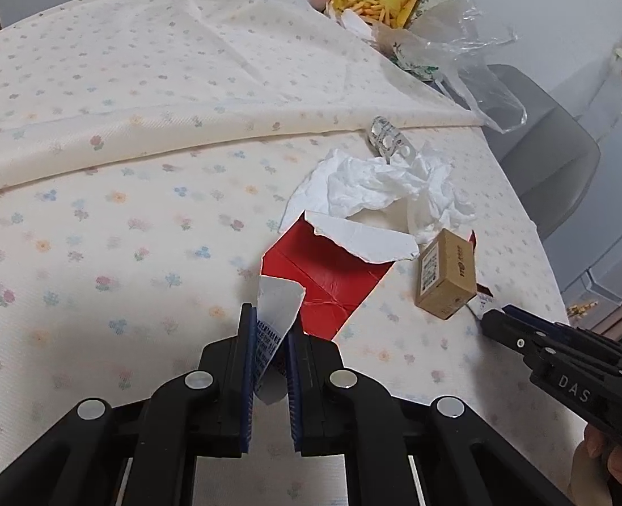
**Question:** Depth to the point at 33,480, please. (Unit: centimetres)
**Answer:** 4 centimetres

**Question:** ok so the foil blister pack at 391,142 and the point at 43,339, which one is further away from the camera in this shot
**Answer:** The foil blister pack at 391,142

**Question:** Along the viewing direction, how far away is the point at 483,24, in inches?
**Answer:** 15 inches

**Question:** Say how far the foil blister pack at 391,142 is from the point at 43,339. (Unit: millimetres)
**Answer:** 283 millimetres

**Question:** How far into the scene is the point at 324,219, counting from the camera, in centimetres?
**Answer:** 14 centimetres

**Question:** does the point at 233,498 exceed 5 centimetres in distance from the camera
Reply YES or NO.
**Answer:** YES

